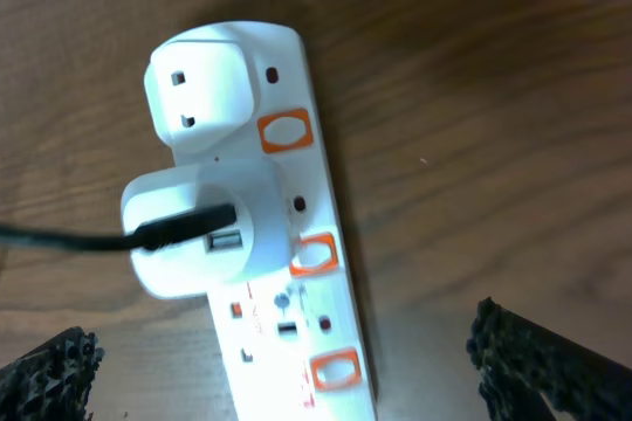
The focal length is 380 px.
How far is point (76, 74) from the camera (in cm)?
20.8
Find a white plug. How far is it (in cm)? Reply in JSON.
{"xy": [198, 85], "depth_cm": 15.9}
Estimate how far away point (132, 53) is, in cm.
19.7
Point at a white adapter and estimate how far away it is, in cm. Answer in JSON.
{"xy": [227, 82], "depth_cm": 15.4}
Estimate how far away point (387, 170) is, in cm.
17.4
